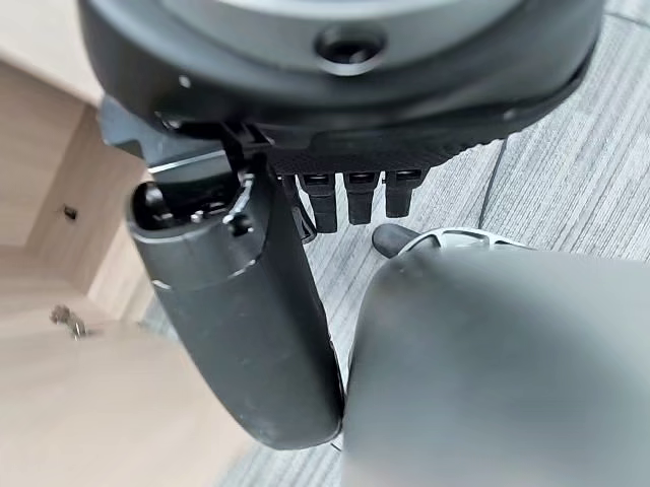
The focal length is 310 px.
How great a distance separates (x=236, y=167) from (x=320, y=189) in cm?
7.0

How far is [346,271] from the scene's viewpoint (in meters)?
0.617

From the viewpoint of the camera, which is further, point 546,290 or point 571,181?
point 571,181

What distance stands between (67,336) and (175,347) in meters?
0.204

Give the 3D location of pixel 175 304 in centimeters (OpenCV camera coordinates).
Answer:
(-2.9, 1.0, 6.0)

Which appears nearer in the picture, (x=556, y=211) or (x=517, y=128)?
(x=517, y=128)

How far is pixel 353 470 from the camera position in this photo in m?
0.069

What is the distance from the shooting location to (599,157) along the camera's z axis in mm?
523

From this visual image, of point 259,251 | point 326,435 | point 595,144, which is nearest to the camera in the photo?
point 259,251

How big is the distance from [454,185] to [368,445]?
1.915ft

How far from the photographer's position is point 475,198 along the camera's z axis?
568mm

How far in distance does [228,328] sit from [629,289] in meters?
0.086

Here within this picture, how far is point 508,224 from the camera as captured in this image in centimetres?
55.6

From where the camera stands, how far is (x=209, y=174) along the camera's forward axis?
2.37 inches

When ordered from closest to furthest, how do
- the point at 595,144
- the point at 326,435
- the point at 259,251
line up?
the point at 259,251 → the point at 326,435 → the point at 595,144

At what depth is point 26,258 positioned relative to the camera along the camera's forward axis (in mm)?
582

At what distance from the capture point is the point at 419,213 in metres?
0.586

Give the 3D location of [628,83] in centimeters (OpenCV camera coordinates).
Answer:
(51.9, -29.0, 51.0)

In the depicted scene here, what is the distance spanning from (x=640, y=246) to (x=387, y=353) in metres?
0.674

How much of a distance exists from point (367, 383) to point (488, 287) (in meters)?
0.038

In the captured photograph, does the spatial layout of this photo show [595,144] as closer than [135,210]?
No

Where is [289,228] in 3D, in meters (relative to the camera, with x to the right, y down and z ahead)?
(-0.008, -0.005, 0.068)

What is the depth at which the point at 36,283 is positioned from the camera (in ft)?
1.836
